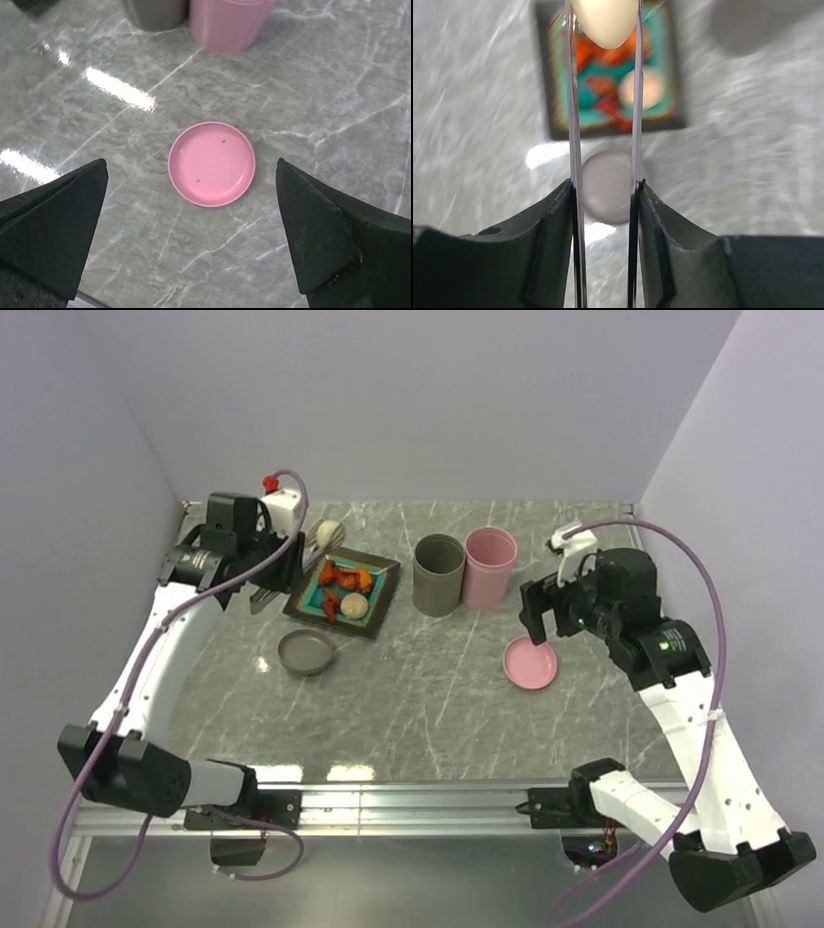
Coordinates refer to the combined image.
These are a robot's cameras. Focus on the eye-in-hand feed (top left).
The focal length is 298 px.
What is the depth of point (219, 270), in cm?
39.7
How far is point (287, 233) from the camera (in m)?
0.13
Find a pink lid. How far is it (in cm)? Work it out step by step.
Pixel: (212, 176)
Edges: (168, 164), (255, 164)
Apparent size = 255 - 168 = 87 px
True size ~ 11.2 cm
Distance = focal length * true size / apparent size = 298 * 11.2 / 87 = 38.4 cm
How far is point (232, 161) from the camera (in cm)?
40.2
